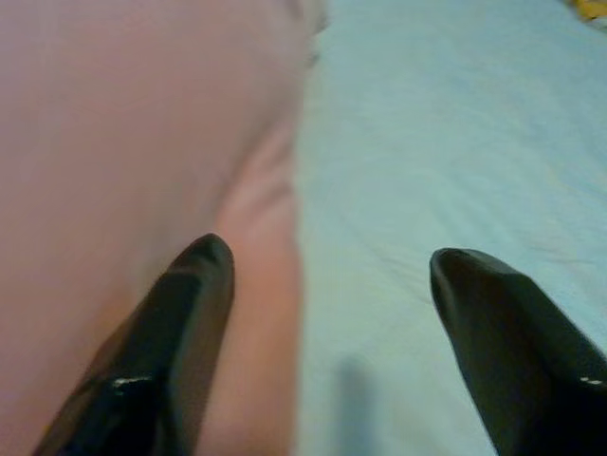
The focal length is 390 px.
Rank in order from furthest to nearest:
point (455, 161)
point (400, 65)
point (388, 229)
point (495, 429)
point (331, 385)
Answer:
1. point (400, 65)
2. point (455, 161)
3. point (388, 229)
4. point (331, 385)
5. point (495, 429)

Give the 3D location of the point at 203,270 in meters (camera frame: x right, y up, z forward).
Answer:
(-0.021, -0.009, 0.081)

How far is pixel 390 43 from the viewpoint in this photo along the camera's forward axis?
394mm

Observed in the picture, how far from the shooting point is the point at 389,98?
31.2cm

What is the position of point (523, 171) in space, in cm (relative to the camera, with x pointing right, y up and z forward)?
(16.1, 4.0, 28.1)

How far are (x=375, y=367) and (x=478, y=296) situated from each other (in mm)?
89

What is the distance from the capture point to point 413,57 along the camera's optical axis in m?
0.383

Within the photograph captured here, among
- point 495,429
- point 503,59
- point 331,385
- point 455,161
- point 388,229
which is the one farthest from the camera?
point 503,59

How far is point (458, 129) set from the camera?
30.2 centimetres

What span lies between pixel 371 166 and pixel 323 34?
190 millimetres

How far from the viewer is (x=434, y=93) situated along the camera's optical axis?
0.337m

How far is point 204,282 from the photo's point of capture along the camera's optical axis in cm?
7.7

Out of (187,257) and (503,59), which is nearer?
(187,257)

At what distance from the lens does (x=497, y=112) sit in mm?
338

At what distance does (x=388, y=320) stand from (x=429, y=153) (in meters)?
0.144

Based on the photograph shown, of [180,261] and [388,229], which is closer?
[180,261]

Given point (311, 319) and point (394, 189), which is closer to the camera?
point (311, 319)

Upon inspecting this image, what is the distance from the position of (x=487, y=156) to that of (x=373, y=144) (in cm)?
9.2

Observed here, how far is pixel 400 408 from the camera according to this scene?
0.150 meters

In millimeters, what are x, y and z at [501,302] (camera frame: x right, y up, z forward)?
(37, -15, 72)

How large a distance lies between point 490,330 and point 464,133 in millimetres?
259

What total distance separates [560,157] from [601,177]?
0.033 m

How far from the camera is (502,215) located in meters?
0.242
